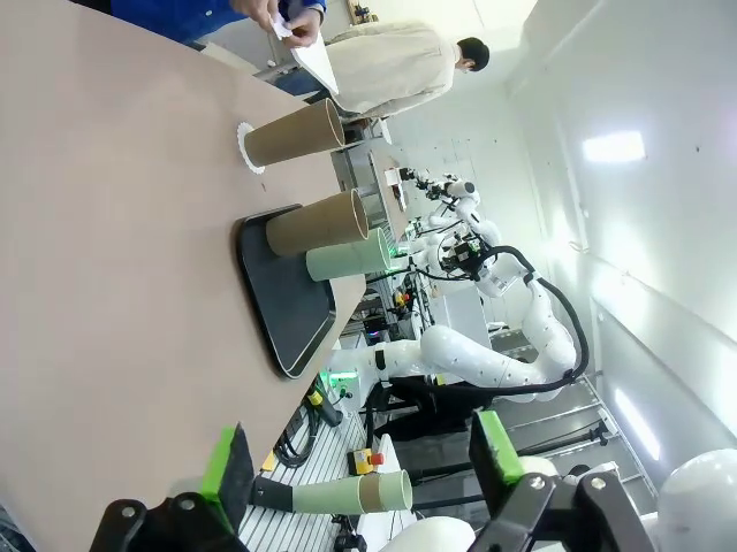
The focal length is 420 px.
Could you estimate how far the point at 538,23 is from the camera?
11.508ft

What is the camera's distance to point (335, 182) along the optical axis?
1.230 metres

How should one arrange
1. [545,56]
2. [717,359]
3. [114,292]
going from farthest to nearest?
[545,56] → [717,359] → [114,292]

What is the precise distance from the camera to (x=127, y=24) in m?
0.384

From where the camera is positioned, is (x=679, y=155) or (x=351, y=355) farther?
(x=679, y=155)

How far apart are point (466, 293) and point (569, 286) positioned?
289.1 cm

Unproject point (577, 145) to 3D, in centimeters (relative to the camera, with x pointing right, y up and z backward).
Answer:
(212.8, 136.0, -369.2)

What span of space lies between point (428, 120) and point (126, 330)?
5729mm

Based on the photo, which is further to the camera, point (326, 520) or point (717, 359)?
point (717, 359)

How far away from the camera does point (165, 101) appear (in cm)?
45.8

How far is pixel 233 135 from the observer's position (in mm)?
634

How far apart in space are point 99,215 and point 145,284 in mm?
86

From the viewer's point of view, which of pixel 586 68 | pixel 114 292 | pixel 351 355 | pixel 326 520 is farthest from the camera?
pixel 586 68

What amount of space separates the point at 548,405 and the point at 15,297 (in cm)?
481.2

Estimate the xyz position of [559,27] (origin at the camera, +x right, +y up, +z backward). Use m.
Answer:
(1.810, 2.382, -3.117)

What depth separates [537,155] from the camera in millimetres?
4989

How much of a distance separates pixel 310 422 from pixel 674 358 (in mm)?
3045

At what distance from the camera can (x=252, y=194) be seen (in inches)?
26.03

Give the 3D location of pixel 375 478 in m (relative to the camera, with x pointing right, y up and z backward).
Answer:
(0.019, -0.403, -0.782)

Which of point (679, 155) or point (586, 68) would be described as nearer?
point (679, 155)

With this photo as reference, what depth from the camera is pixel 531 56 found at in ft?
13.276

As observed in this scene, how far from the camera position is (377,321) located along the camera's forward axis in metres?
2.816

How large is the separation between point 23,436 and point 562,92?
456.7cm
